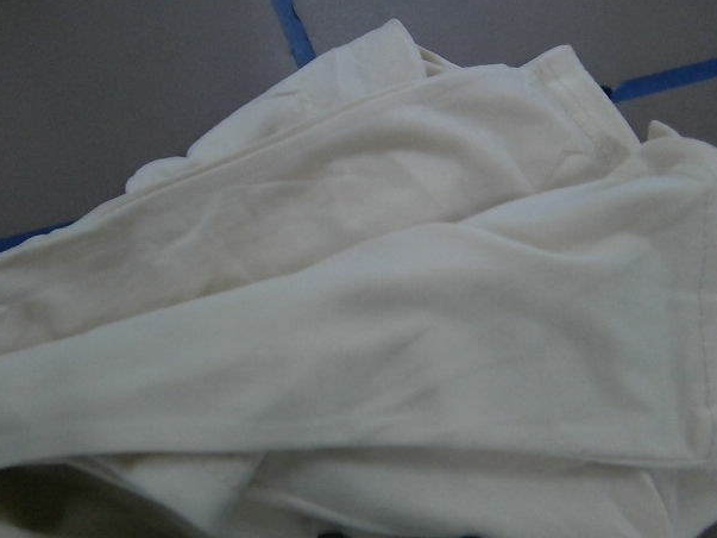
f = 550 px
- Please identify which of the surface at (14, 442) and the surface at (287, 160) is nearest the camera.
- The surface at (14, 442)
- How far does the surface at (574, 144) lie from the point of view of this shot?
- 233 mm
- Please tell me whether the surface at (164, 37) or the surface at (262, 138) is farther from the camera.
- The surface at (164, 37)
- What's the depth to the surface at (511, 60)?
- 259 mm
- The surface at (494, 29) is how far from the camera?
- 265 mm
